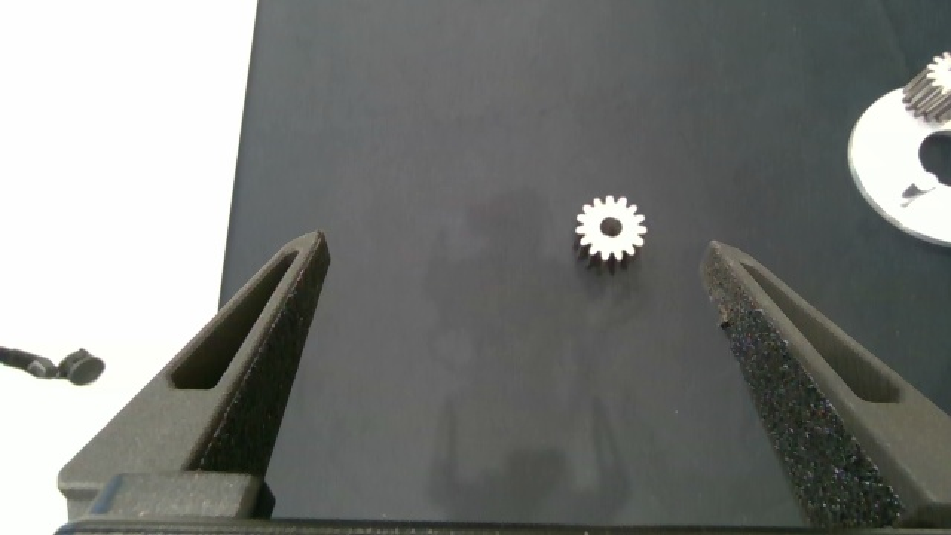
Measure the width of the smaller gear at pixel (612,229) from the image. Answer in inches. roughly 2.0 inches
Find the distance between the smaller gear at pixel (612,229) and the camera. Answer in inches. roughly 14.4 inches
